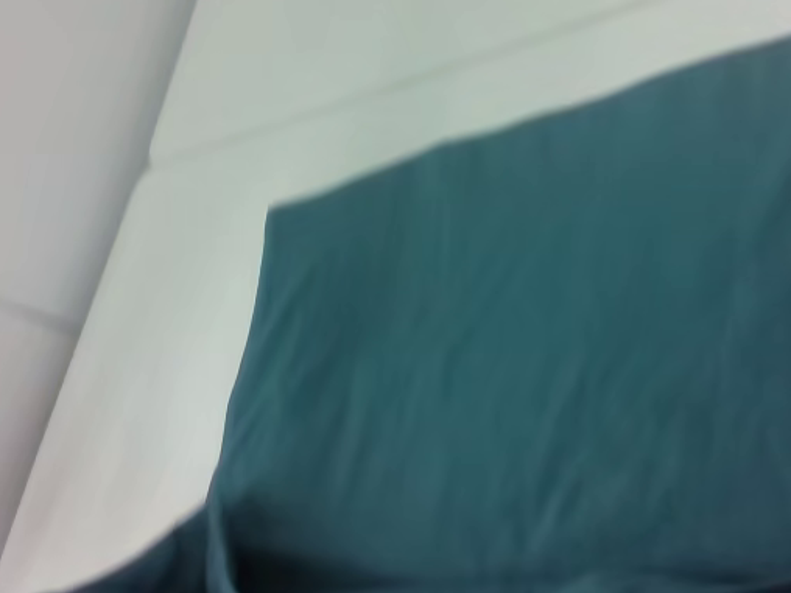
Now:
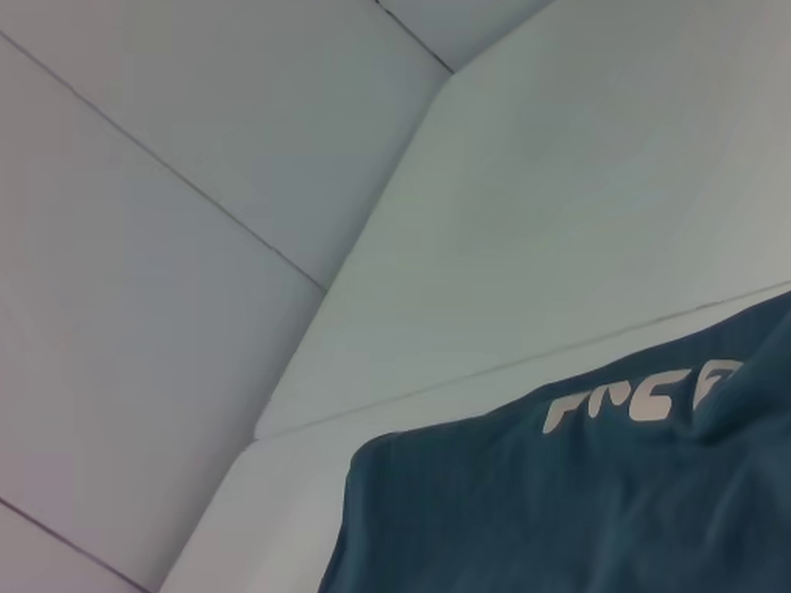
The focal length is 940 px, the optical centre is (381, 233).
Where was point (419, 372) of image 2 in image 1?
[319, 90]
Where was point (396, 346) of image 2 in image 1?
[288, 59]
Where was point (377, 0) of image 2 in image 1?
out of view
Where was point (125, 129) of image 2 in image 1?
out of view
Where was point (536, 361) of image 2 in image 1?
[447, 76]
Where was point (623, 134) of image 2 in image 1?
out of view
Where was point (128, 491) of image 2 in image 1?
[25, 232]
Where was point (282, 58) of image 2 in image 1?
out of view
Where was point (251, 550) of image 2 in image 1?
[170, 280]
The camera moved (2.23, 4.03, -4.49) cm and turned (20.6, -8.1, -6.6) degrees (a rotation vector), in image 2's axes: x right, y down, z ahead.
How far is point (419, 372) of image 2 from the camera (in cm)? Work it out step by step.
Same point in image 1: (319, 90)
Lens distortion: small
Corrected for the turn = (319, 90) rotated by (-20.6, 8.1, 6.6) degrees = (451, 433)
Disparity in y = 433 - 372 = 61 px
Pixels from centre = 433 - 233 = 200 px
Depth = (focal length × move down - pixels from centre × move ahead) / disparity = (940 × 4.03 - 200 × (-4.49)) / 61 = (3788.2 - (-898)) / 61 = 4686.2 / 61 = 76.8 cm
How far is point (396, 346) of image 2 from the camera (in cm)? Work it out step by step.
Same point in image 1: (288, 59)
Lens distortion: small
Corrected for the turn = (288, 59) rotated by (-20.6, 8.1, 6.6) degrees = (423, 399)
Disparity in y = 399 - 346 = 53 px
Pixels from centre = 399 - 233 = 166 px
Depth = (focal length × move down - pixels from centre × move ahead) / disparity = (940 × 4.03 - 166 × (-4.49)) / 53 = (3788.2 - (-745.34)) / 53 = 4533.54 / 53 = 85.5 cm
